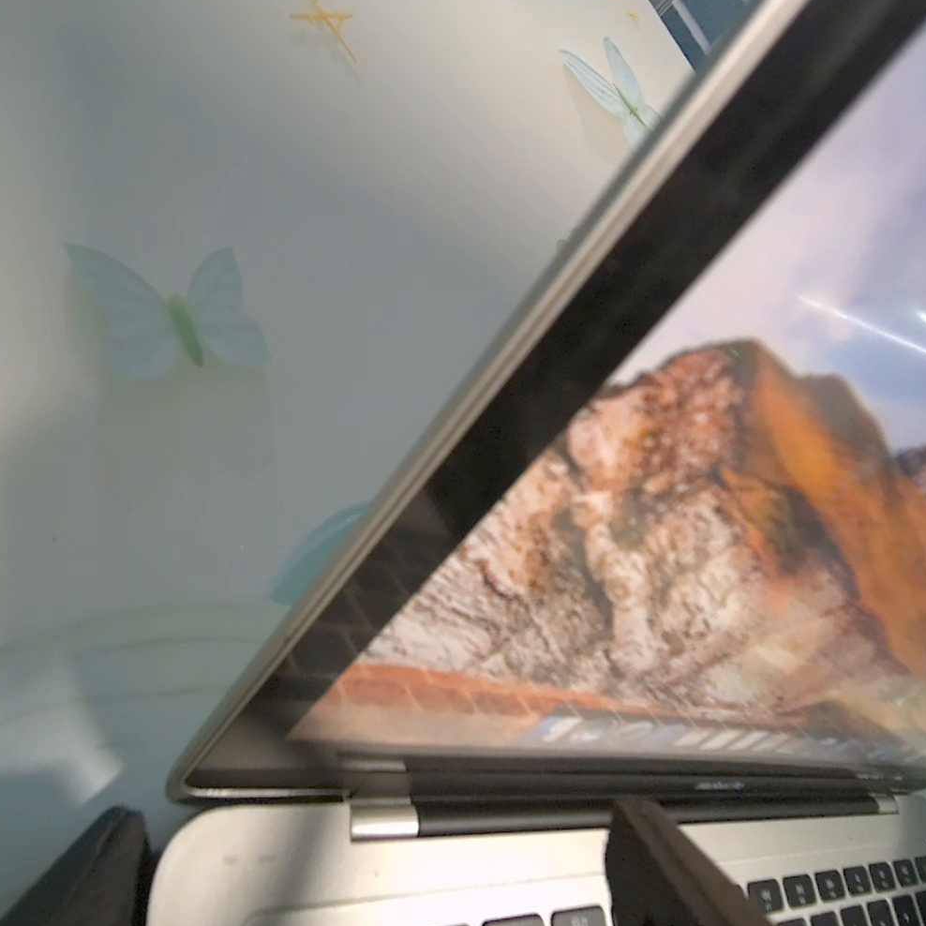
Measured sideways from the fingers, the position of the laptop at pixel (694, 584) is 46 mm right.
Looking through the camera, the laptop at pixel (694, 584) is about 91 mm away.
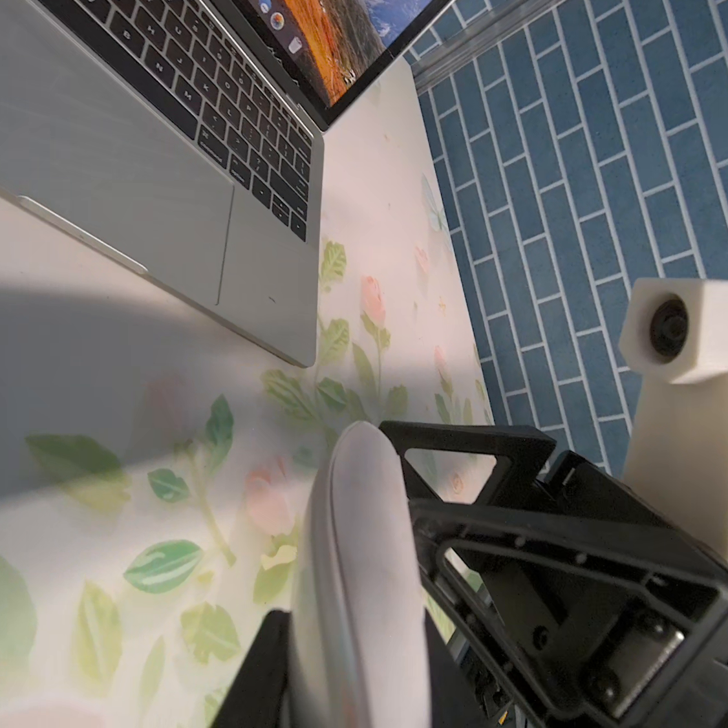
Measured sideways from the fingers, the position of the laptop at pixel (134, 88) is 108 mm left.
Looking through the camera, the laptop at pixel (134, 88) is about 222 mm away.
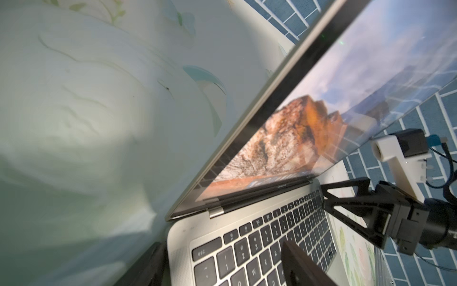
Measured sideways from the fingers, the position of the laptop at pixel (250, 204) is 25 mm right.
Looking through the camera, the laptop at pixel (250, 204) is about 150 mm away.
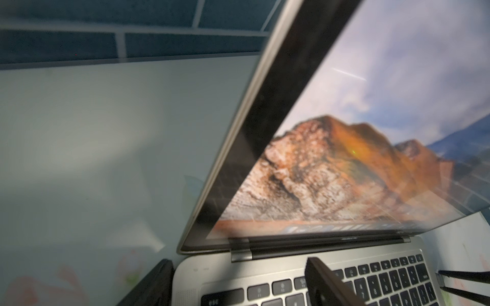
Measured sideways from the fingers, the position of the laptop at pixel (353, 160) is 45 mm right.
Looking through the camera, the laptop at pixel (353, 160) is about 68 mm away.
